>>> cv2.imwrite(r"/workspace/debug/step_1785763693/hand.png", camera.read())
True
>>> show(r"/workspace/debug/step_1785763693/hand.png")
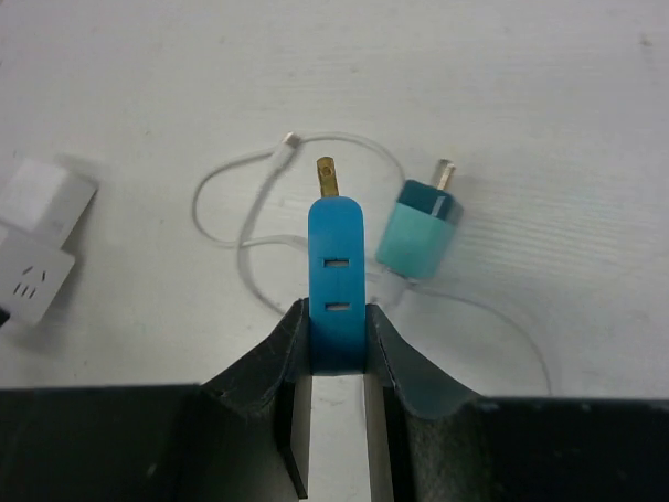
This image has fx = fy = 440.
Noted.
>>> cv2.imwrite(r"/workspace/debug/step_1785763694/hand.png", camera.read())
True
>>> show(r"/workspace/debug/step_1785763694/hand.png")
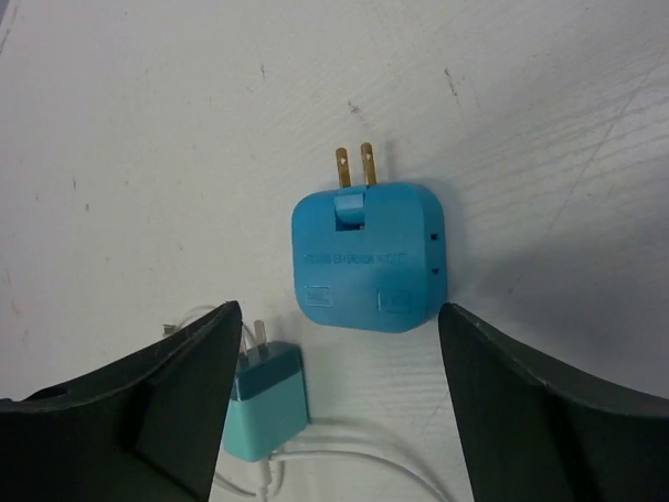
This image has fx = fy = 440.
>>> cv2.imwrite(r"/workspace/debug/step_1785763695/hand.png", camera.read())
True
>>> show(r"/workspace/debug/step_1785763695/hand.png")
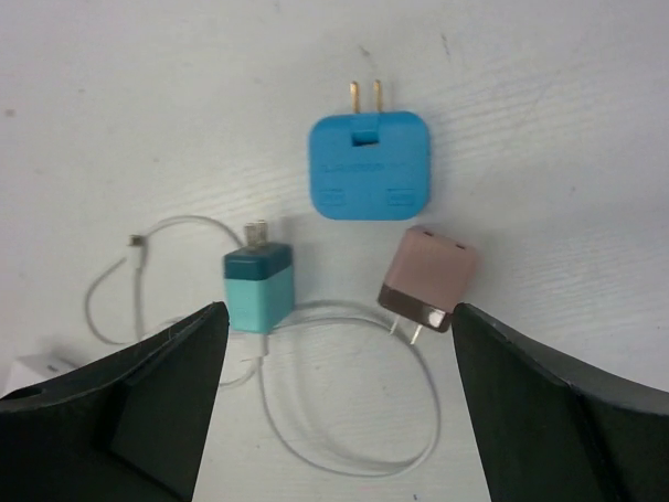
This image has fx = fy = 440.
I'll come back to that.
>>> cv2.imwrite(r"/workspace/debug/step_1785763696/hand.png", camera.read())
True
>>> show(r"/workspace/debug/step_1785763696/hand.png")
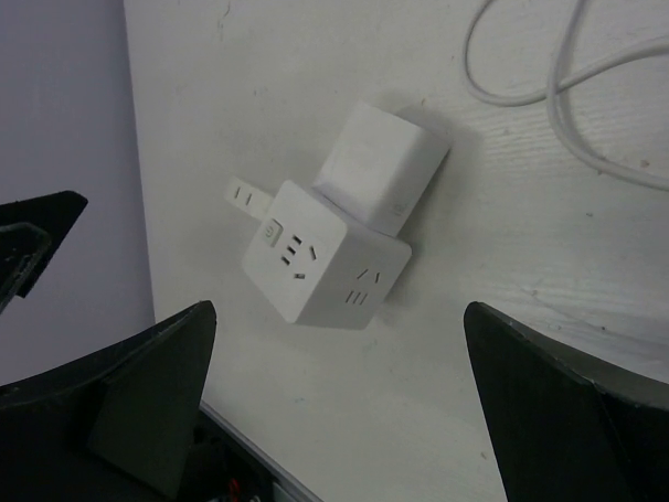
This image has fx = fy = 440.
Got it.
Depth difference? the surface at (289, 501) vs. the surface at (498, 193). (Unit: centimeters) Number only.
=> 19.1
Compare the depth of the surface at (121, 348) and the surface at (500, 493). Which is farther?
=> surface at (500, 493)
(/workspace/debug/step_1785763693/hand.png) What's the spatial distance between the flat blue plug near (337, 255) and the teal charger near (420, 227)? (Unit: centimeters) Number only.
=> 9.1
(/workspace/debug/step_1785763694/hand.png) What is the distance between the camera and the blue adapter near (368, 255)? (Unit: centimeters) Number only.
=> 16.6
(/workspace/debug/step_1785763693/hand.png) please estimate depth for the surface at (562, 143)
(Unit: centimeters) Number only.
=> 22.2
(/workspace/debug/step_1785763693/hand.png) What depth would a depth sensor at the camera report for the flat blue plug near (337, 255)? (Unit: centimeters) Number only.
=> 12.7
